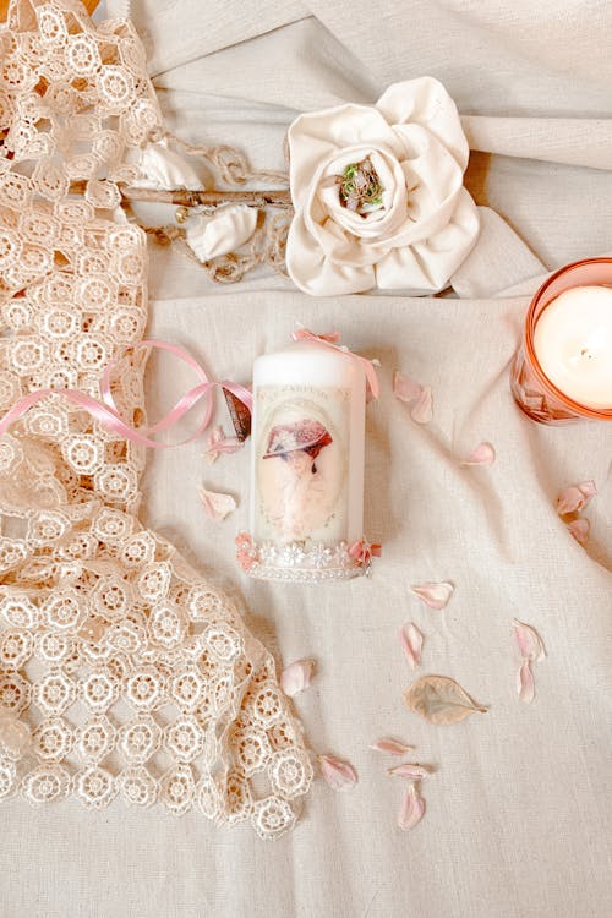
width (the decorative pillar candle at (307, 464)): 6.1 cm.
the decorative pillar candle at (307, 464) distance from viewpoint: 62.2 cm.
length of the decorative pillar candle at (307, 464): 13.8 cm.
